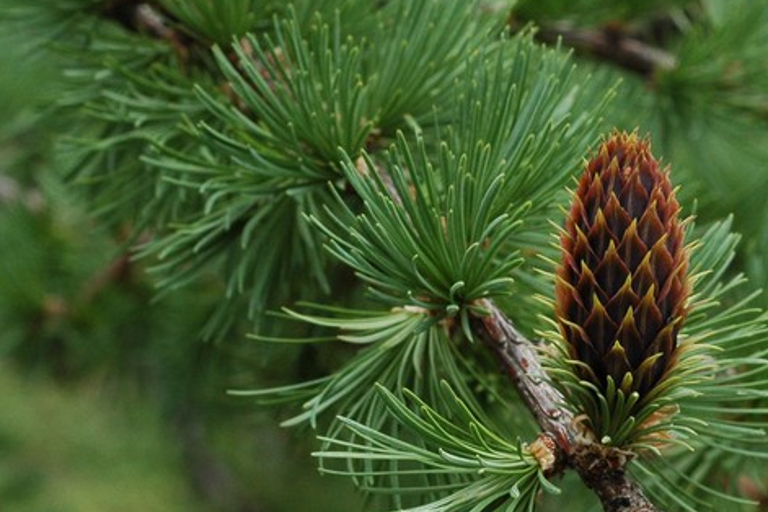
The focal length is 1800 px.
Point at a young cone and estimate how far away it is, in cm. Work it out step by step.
Position in the image: (623, 281)
Edges: (620, 437), (626, 134)
Size in pixels = √((626 - 620)² + (437 - 134)²) = 303 px
Real size ≈ 3.1 cm
Distance from the camera = focal length × real size / size in pixels = 1800 × 3.1 / 303 = 18.4 cm
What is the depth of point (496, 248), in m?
0.194
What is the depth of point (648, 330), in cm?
18.4
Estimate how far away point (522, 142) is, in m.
0.197
